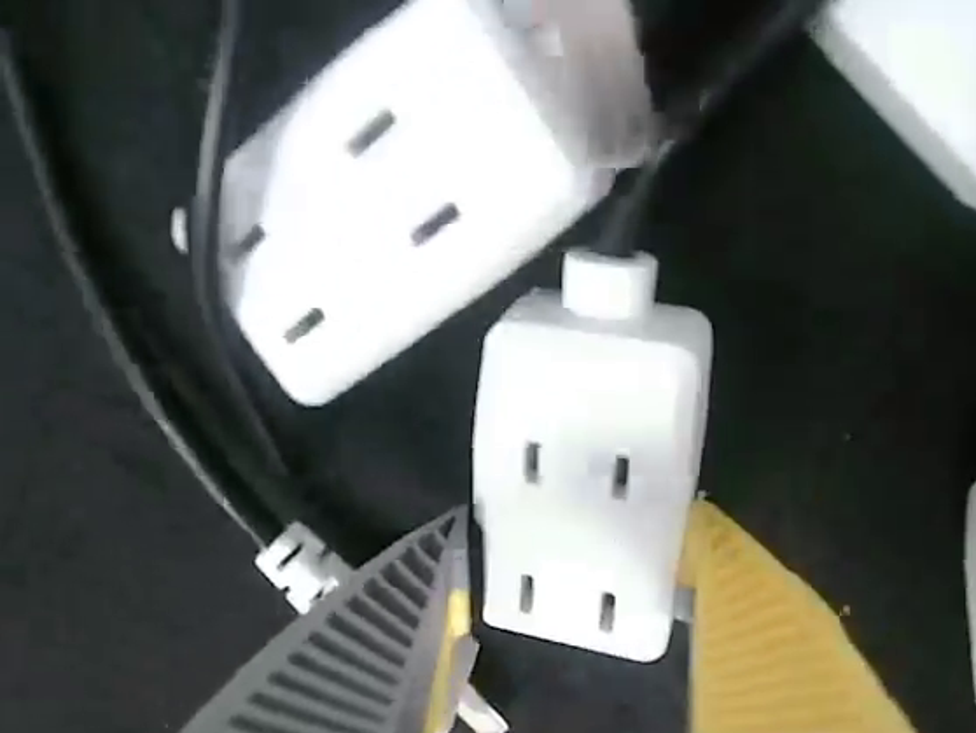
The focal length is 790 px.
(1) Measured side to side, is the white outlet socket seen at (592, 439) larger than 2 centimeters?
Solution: yep
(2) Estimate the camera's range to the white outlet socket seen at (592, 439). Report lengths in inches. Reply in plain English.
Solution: From where the picture was taken, the white outlet socket seen at (592, 439) is about 4.2 inches away.
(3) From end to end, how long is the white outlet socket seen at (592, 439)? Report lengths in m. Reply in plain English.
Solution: At full length, the white outlet socket seen at (592, 439) measures close to 0.056 meters.
